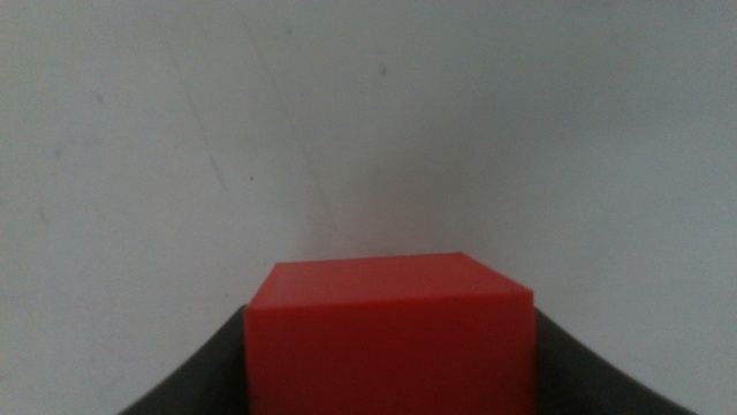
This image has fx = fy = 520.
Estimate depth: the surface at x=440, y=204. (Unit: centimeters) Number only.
16.6

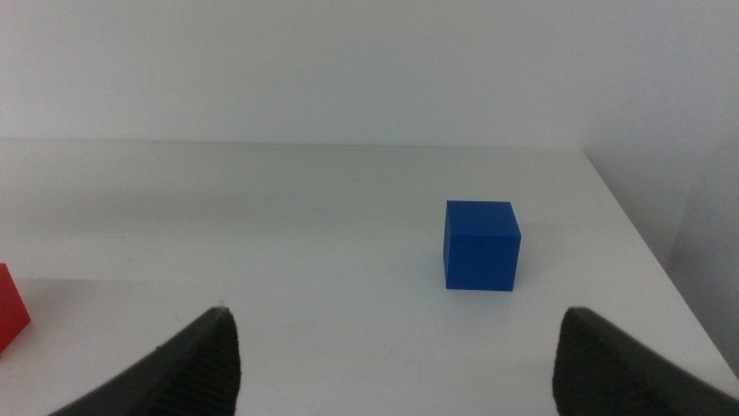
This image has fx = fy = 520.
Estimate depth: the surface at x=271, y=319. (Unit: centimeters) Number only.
37.0

